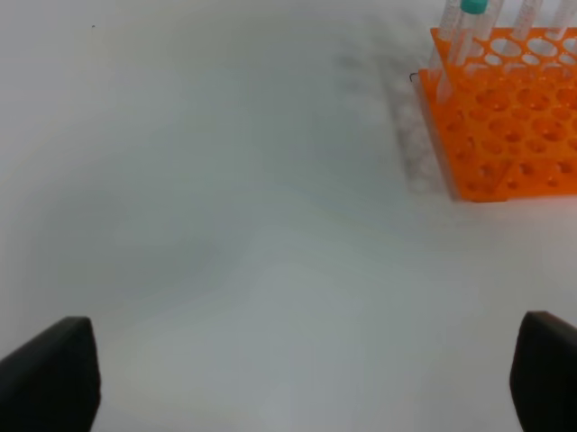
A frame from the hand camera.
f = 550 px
Input: From where the camera sits, does the rack at (505, 135) lie nearer than the point at (413, 36)?
Output: Yes.
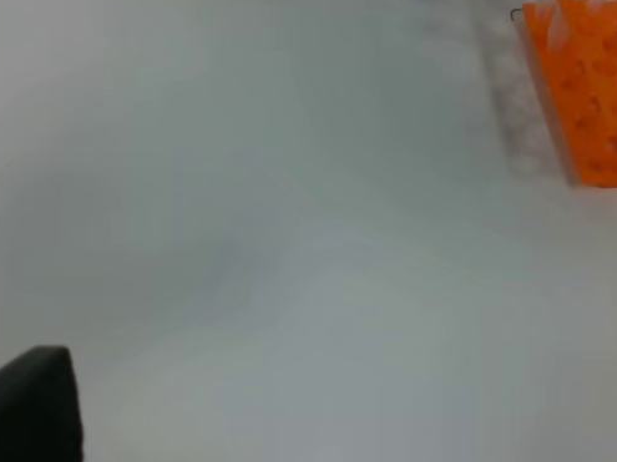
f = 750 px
Input: From where the camera sits, does the point at (269, 122) lie nearer than the point at (70, 284)?
Output: No.
